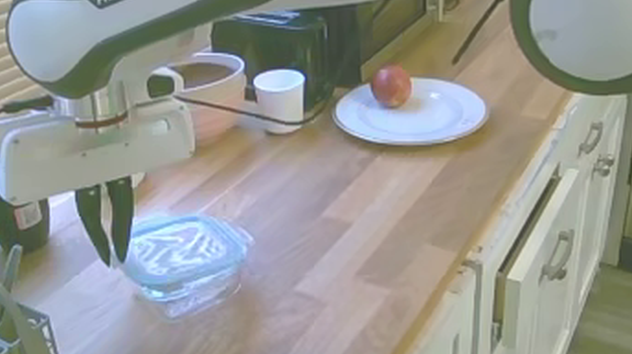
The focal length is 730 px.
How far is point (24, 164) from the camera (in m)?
0.681
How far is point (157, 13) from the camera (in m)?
0.502
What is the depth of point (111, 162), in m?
0.732
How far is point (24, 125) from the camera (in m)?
0.671
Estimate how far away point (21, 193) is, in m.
0.686
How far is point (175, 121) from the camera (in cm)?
76.1
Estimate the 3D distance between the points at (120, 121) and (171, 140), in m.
0.067
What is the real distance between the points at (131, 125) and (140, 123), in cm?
1.0
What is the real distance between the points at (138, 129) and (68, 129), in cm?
7.2
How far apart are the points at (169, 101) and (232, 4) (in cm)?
28.3
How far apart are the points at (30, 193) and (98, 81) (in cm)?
20.3
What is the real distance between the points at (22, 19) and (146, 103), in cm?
20.0
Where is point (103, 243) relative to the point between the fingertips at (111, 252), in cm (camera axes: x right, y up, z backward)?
-0.2, 1.3, 2.1
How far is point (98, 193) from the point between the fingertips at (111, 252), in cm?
7.8
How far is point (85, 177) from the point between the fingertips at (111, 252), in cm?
10.6
